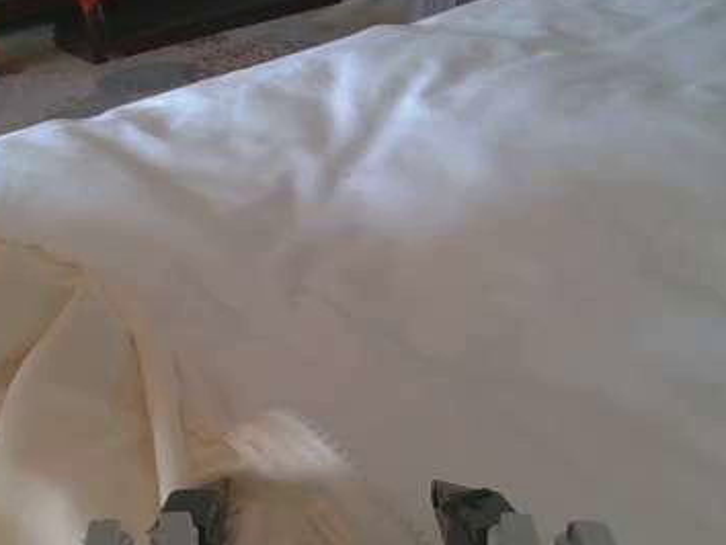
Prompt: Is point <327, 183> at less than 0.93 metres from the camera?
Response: Yes

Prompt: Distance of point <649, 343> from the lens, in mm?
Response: About 311 millimetres

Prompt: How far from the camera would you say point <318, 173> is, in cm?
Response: About 47.8 centimetres

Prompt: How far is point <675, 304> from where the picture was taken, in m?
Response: About 0.329 metres

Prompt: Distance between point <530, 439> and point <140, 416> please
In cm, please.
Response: About 12.9 centimetres

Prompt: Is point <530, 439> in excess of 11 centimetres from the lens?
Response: Yes

